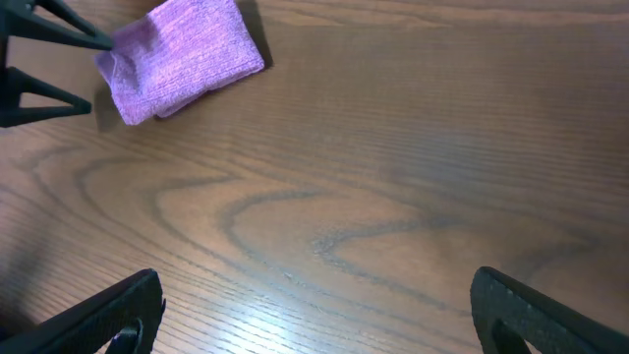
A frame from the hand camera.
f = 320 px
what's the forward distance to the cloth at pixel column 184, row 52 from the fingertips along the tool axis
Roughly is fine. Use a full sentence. For the fingertips to be even with the cloth, the arm must advance 272 mm.
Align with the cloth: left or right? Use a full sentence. To bring the tool in line with the cloth, nudge it left.
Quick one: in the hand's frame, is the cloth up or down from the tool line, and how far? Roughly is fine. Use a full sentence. The vertical component of the cloth's offset from the gripper axis, in the wrist image, is 51 mm up.
